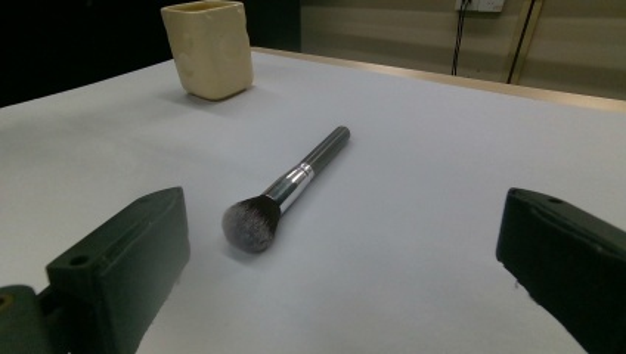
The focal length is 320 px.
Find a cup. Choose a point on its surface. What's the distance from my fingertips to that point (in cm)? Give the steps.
Where the fingertips would meet: pixel (337, 195), depth ~ 11.2 cm
Cup: pixel (205, 24), depth ~ 36.6 cm
Forward = object depth - fingertip depth = 36.6 - 11.2 = 25.4 cm
Right of the fingertips ~ -13.1 cm
Down from the fingertips ~ -18.1 cm
Total distance = sqrt(forward**2 + right**2 + down**2) = sqrt(25.4**2 + (-13.1)**2 + (-18.1)**2) = 33.8 cm
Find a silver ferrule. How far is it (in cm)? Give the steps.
Pixel: (288, 188)
Opposite edges: (282, 175), (299, 192)
Apparent size = sqrt((299 - 282)**2 + (192 - 175)**2) = 24 px
Physical size ~ 1.8 cm
Distance from the camera = focal length * physical size / apparent size = 320 * 1.8 / 24 = 24.0 cm
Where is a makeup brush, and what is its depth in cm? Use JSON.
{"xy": [251, 219], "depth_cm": 19.9}
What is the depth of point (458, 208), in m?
0.230
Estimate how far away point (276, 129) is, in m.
0.349
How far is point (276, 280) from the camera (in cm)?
18.9
